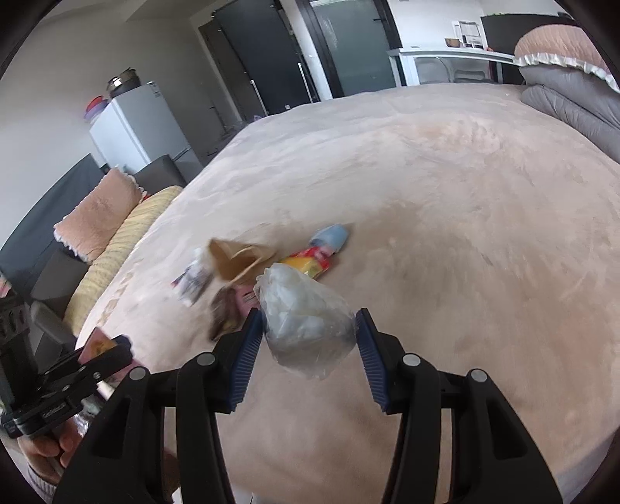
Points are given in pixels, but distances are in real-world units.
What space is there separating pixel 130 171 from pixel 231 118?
2.09 metres

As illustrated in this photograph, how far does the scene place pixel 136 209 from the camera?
132.7cm

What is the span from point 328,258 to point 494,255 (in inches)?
8.04

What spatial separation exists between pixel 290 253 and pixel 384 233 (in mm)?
130

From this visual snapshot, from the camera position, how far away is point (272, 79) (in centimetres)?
154.2

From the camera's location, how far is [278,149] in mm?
647

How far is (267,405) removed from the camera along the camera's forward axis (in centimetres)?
19.2

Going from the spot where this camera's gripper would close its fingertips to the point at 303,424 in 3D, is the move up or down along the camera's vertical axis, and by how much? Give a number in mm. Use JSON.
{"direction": "down", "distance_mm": 108}

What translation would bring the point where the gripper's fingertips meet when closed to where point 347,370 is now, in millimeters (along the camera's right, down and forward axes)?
(36, 65, 67)

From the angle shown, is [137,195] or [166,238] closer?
[166,238]

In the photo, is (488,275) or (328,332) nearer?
(328,332)

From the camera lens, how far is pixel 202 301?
32.1 centimetres

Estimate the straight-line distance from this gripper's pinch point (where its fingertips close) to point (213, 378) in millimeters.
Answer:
69

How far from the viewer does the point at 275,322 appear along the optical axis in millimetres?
95

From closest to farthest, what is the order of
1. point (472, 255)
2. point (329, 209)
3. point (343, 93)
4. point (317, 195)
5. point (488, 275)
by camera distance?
1. point (488, 275)
2. point (472, 255)
3. point (329, 209)
4. point (317, 195)
5. point (343, 93)

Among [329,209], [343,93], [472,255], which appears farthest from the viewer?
[343,93]

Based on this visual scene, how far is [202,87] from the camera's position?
235.5cm

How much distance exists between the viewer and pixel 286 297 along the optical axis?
0.10 metres

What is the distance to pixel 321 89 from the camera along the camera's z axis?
1688 mm

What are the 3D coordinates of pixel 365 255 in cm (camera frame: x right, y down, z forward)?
(7.1, -0.2, 28.3)

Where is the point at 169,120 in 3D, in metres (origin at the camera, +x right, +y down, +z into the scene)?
(-1.108, -1.108, 1.452)

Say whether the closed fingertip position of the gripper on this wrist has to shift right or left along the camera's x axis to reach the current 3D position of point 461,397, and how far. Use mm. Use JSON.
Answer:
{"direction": "right", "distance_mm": 51}

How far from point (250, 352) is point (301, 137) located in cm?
68.6

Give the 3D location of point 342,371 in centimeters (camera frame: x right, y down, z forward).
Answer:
(3.2, 10.3, 19.6)

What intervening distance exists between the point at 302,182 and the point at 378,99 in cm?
68.6

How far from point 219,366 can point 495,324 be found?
0.23 m

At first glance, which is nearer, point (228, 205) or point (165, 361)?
point (165, 361)
